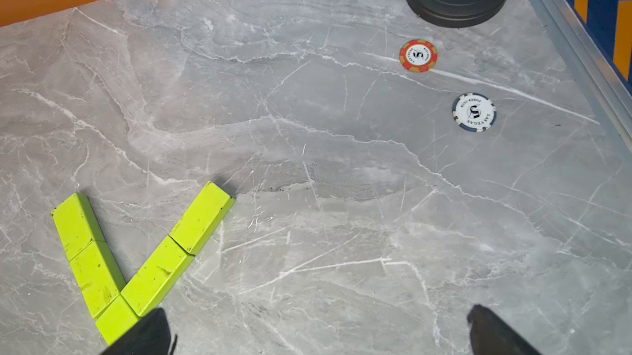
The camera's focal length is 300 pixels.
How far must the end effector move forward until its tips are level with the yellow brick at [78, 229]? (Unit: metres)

0.176 m

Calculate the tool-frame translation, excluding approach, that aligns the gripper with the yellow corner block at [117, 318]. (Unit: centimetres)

Left: 18.0 cm and down: 15.3 cm

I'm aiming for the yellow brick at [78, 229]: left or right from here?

Left

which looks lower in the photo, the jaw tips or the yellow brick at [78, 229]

The jaw tips

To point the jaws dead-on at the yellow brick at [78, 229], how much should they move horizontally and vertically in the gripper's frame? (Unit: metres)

Left: 0.245 m and down: 0.112 m

